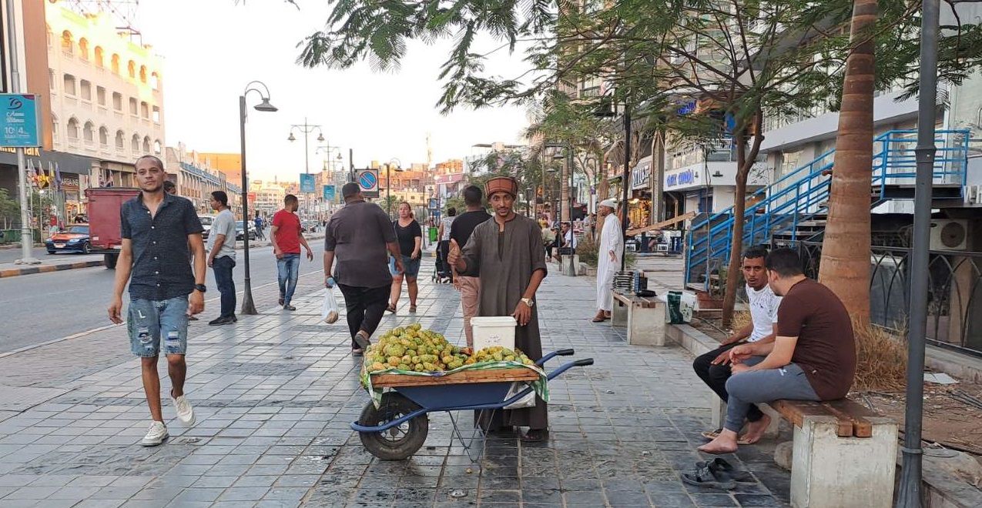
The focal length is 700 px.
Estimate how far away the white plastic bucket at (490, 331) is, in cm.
472.7
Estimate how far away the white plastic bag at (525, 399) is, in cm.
466.8
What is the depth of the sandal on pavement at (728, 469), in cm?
427.5
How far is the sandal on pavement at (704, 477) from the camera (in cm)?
418.0
